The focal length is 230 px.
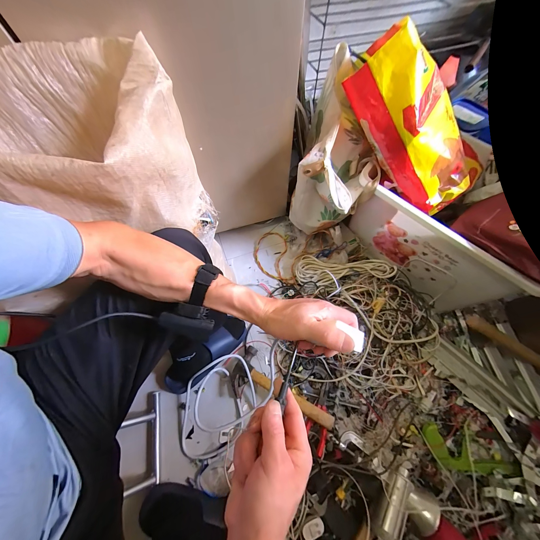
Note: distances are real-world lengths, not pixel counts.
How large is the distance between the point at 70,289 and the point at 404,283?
0.86 meters

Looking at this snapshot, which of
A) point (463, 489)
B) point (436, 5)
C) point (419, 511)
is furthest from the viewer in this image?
point (436, 5)

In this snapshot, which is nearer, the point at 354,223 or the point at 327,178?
the point at 327,178

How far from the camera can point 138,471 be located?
1.958 feet

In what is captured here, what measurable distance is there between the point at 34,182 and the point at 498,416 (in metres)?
1.04

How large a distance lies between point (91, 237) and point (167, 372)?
0.55m

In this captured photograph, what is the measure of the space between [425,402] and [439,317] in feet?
0.88

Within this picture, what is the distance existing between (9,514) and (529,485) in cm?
91.7

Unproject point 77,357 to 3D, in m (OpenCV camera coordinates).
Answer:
(-0.282, 0.127, 0.332)

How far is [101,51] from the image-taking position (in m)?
0.38

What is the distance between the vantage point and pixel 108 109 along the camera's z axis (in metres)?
0.40

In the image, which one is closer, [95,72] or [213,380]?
[95,72]

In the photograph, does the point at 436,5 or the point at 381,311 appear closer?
the point at 381,311

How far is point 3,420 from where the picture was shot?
193mm

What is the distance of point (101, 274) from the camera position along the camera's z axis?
29.5 cm

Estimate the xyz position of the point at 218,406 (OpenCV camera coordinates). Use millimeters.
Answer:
(-151, 400, 669)

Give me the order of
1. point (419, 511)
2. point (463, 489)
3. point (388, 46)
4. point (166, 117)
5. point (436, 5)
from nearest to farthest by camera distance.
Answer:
point (166, 117) → point (388, 46) → point (419, 511) → point (463, 489) → point (436, 5)

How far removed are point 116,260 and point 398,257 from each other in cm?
72.5

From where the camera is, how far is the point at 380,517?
0.51m

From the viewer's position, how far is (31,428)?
0.738 ft

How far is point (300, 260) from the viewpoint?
0.88 m

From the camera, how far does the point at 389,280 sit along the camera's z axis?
75.0cm

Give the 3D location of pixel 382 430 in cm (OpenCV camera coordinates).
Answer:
(30.8, 43.8, 62.0)
